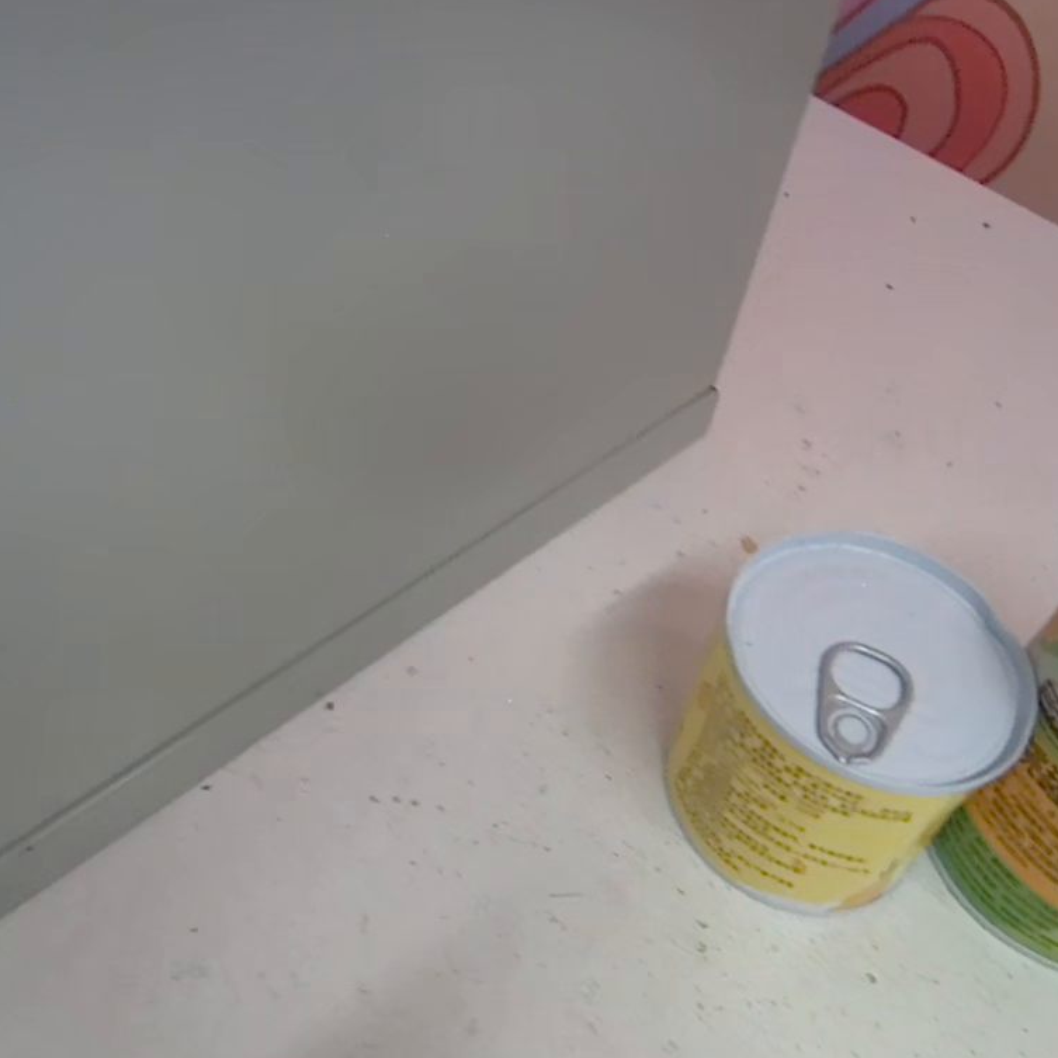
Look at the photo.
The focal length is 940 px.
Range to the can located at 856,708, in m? Roughly 0.220 m from the viewpoint.
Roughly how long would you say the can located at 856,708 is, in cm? It comes to about 9.4 cm.
